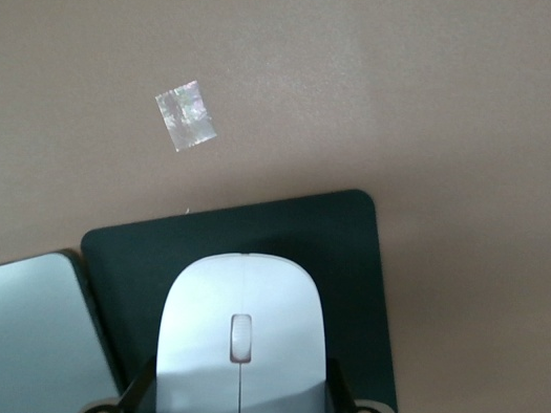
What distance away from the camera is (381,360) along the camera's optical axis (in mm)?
222

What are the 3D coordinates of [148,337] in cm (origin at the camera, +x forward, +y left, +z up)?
(22.9, 7.3, -7.5)

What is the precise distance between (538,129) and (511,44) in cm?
4.2

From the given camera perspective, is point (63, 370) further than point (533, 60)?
Yes

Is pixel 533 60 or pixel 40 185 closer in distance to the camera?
pixel 533 60

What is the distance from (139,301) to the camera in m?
0.226

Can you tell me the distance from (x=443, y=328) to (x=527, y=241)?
0.062m

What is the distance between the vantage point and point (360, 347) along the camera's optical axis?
222mm

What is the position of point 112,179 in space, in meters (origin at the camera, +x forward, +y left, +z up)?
(0.216, 0.087, 0.014)

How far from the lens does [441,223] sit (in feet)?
0.686

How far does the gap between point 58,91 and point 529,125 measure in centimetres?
23.6

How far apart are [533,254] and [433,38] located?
0.393 ft

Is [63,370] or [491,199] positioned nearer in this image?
[491,199]

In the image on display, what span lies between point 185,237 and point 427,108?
0.139 metres

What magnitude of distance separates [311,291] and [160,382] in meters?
0.060

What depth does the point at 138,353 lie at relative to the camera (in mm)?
232

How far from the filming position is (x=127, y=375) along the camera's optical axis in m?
0.235

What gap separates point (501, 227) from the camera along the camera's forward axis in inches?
8.17

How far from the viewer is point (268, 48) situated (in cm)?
20.0

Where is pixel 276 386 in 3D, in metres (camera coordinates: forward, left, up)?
(0.134, 0.000, -0.061)

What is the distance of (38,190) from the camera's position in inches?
8.66
